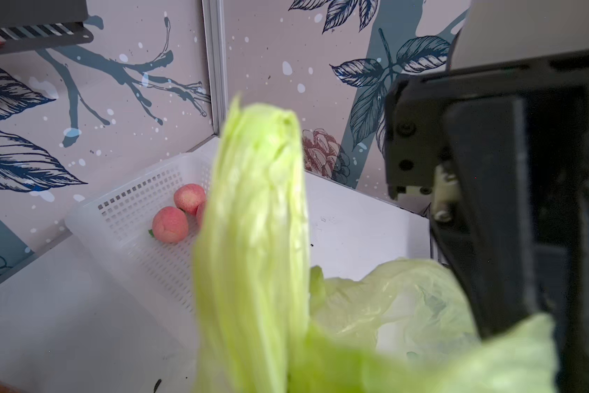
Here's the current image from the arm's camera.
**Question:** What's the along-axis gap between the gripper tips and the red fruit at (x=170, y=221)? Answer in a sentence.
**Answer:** The forward distance from the fingertips along the gripper's pointing direction to the red fruit at (x=170, y=221) is 13 inches.

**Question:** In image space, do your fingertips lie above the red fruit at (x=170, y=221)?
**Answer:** No.

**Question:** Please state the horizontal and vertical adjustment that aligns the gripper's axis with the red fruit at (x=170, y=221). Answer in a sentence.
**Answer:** To center the red fruit at (x=170, y=221) on the tool axis, the gripper moves 9 inches to the left and 5 inches down.

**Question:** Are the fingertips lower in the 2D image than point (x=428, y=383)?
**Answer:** No.

